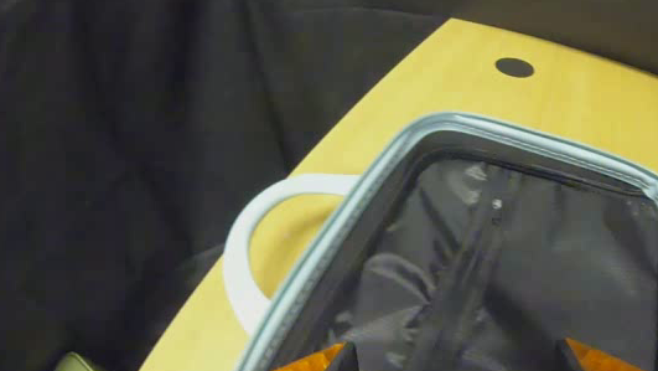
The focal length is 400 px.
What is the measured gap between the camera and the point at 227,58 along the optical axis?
2.324 feet

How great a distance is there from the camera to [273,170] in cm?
93.1

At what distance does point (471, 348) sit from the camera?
7.57 inches

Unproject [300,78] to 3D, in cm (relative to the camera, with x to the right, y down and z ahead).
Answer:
(-6.9, -24.8, 80.5)

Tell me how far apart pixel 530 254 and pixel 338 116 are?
68.1cm

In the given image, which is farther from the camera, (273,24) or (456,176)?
(273,24)

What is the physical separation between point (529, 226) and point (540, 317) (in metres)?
0.08

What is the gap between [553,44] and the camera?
1.658 ft

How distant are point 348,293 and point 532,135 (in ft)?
0.62

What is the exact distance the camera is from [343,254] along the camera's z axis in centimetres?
22.7

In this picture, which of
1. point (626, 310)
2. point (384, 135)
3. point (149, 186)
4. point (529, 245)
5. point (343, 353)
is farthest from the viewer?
point (149, 186)

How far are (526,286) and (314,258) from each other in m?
0.13

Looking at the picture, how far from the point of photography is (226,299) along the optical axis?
0.27 meters

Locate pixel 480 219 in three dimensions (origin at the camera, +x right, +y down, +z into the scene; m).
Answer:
(0.102, 0.026, 0.256)

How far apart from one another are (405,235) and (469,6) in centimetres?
49.0

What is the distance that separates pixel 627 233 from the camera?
21.6cm

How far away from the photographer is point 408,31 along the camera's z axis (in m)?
0.64

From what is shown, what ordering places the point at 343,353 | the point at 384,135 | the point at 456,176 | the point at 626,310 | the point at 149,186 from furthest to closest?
the point at 149,186 > the point at 384,135 > the point at 456,176 > the point at 626,310 > the point at 343,353

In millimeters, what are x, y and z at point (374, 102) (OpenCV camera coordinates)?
(48, -105, 434)

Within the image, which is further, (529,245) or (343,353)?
(529,245)

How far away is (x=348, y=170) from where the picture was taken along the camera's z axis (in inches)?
14.21

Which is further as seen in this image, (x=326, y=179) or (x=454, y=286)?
(x=326, y=179)

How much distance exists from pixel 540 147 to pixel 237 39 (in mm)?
617
